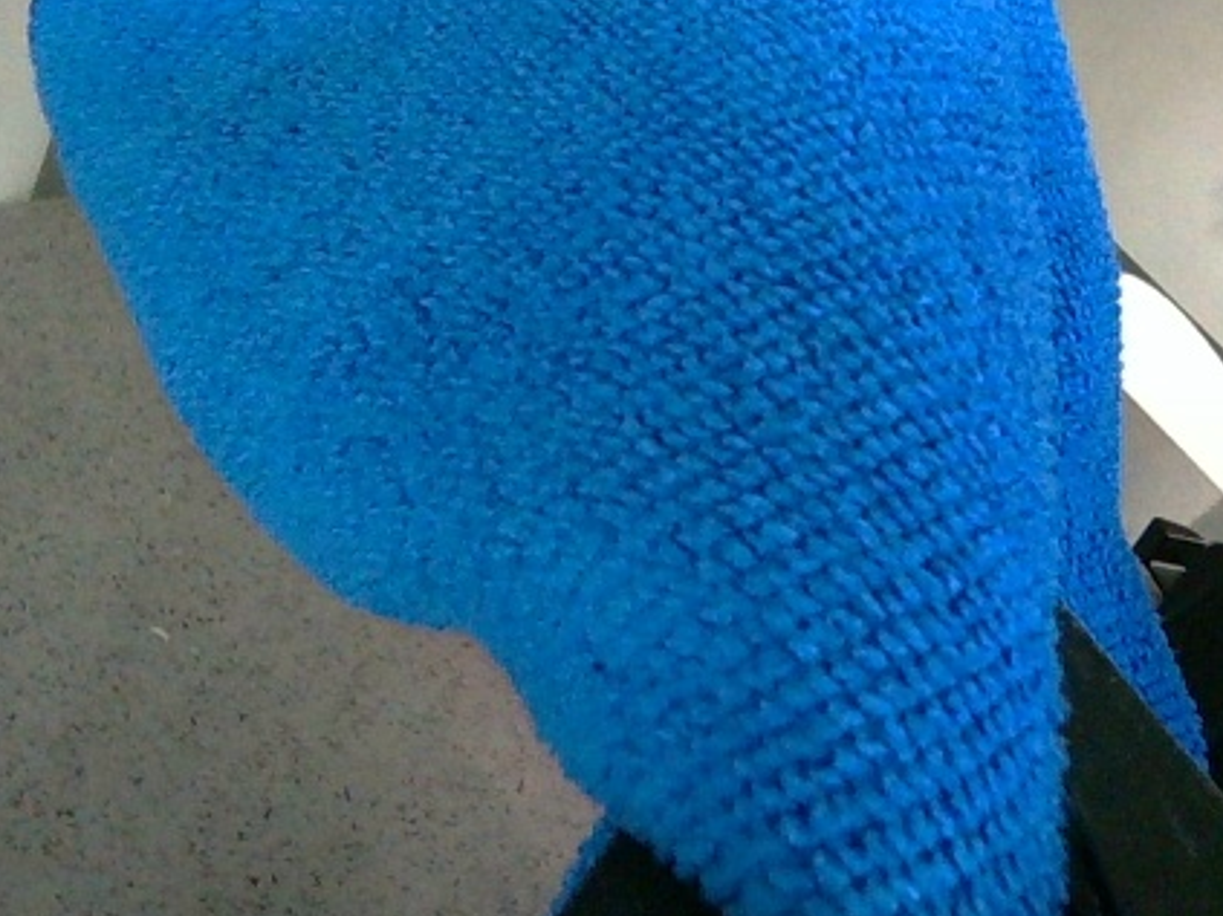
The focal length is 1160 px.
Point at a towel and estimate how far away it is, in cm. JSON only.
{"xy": [654, 319], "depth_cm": 7.4}
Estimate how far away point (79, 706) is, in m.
0.375
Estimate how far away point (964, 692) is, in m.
0.062
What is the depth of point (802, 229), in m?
0.077
